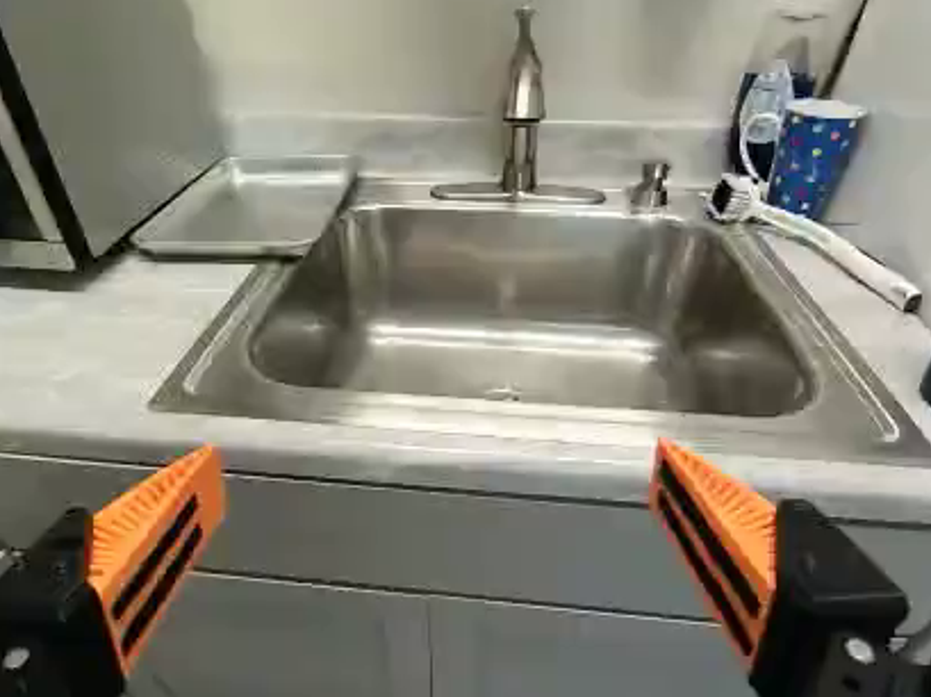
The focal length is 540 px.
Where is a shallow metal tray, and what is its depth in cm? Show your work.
Position in the image: (246, 208)
Edges: (159, 211), (339, 206)
Size in pixels = √((339 − 159)² + (211 − 206)²) = 180 px
Physical size ≈ 24.3 cm
Distance from the camera = focal length × physical size / size in pixels = 540 × 24.3 / 180 = 72.9 cm
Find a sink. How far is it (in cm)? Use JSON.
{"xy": [531, 313], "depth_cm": 84.9}
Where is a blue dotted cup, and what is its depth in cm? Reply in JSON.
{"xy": [816, 158], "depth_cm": 67.0}
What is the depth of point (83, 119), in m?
0.60
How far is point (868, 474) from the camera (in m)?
0.39
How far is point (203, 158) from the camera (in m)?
0.88
